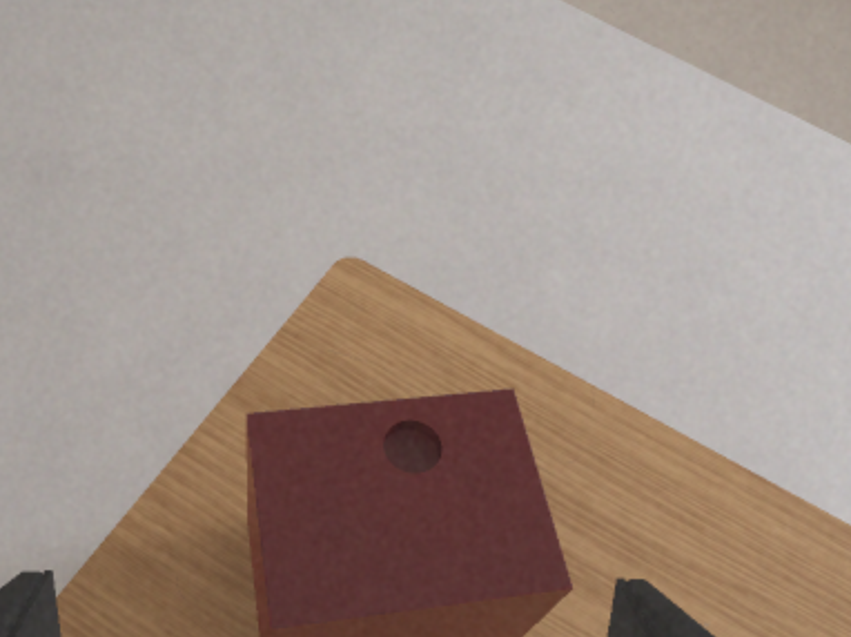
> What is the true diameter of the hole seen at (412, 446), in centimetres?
1.6
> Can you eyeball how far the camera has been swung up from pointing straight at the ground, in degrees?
37
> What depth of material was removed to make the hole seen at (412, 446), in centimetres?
0.5
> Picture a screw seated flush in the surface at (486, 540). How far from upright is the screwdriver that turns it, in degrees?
0
